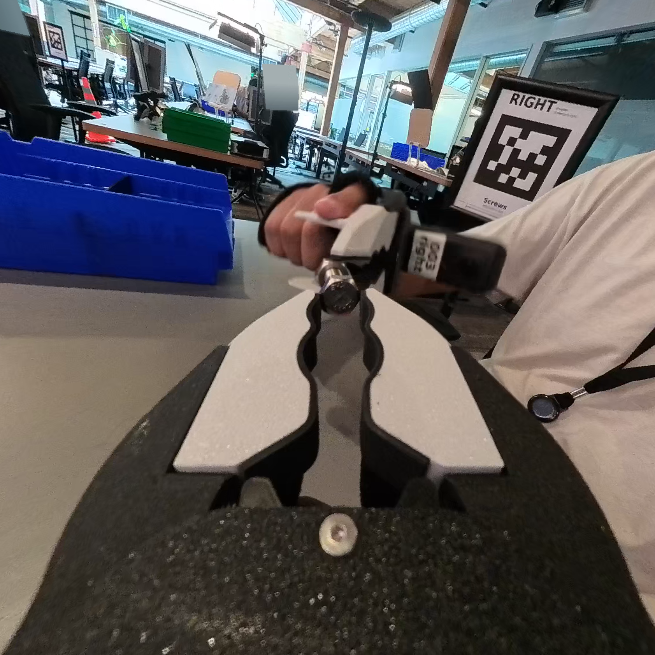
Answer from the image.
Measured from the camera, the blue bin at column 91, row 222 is 33 cm away.
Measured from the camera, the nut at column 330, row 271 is 14 cm away.
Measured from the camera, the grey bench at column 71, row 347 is 28 cm away.
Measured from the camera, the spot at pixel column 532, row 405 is 35 cm away.
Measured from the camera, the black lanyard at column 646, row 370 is 29 cm away.
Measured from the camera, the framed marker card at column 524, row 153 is 68 cm away.
